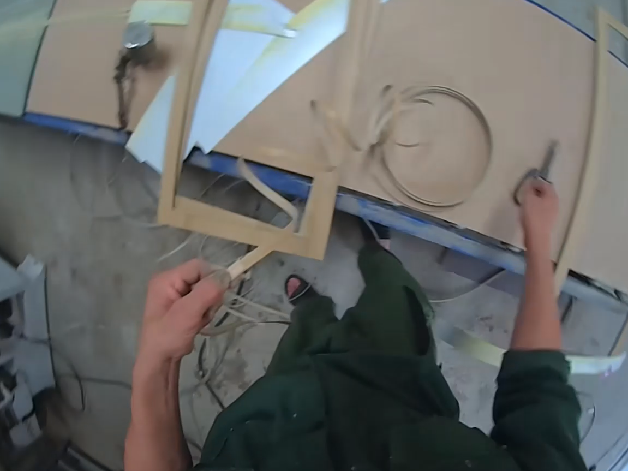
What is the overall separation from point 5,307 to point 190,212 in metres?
1.857

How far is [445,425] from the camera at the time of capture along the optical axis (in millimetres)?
267

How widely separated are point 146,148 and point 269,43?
0.393 metres

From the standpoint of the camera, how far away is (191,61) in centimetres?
68.1

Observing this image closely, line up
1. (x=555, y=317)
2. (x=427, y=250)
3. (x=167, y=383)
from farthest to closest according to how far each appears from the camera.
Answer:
(x=427, y=250) > (x=555, y=317) > (x=167, y=383)

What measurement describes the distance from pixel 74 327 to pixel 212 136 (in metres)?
1.790

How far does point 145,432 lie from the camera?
302mm

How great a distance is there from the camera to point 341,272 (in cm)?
139.3

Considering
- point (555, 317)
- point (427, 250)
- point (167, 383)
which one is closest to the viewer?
point (167, 383)

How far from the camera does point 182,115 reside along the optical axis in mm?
710

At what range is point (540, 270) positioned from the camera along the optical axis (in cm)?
41.7

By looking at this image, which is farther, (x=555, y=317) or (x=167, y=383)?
(x=555, y=317)

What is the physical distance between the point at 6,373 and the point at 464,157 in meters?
2.492

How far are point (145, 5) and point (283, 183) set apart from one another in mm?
618

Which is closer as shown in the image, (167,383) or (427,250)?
(167,383)

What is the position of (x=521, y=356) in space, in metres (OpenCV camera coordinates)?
(0.293, 0.168, 0.382)

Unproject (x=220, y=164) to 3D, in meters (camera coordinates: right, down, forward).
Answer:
(-0.219, -0.168, 0.762)

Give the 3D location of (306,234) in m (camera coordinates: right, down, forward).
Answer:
(-0.016, -0.001, 0.735)

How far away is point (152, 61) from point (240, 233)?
1.675 feet

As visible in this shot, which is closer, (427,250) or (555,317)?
(555,317)

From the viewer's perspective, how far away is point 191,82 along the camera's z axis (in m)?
0.696

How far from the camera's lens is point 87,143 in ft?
4.336

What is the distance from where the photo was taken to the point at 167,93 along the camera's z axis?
0.704 meters
